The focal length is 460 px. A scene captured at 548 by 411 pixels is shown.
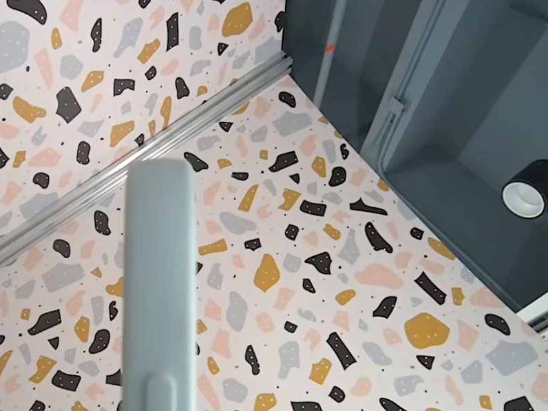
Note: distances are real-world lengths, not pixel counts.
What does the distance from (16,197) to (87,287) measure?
181mm

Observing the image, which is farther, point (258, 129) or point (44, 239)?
point (258, 129)

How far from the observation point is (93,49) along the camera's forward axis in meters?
0.606

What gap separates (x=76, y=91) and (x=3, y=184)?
169 millimetres

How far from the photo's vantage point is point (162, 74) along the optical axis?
28.77 inches

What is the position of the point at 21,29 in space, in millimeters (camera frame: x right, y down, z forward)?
(-298, -196, 513)

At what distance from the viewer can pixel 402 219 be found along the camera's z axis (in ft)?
2.927

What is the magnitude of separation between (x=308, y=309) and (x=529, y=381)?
324 mm

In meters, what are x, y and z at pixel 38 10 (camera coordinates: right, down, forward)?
(-0.277, -0.216, 0.517)

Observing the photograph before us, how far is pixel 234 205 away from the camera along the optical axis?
84.5cm

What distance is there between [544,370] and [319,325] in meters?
0.326

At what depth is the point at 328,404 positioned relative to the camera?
0.713 metres

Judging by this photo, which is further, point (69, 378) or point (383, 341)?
point (383, 341)

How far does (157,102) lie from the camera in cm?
75.8

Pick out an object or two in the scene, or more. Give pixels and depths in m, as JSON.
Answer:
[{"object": "pale grey-white soft phone case", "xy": [157, 363], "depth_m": 0.061}]

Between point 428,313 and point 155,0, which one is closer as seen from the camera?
point 155,0

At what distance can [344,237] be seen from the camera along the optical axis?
0.854m

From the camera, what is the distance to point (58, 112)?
2.036ft
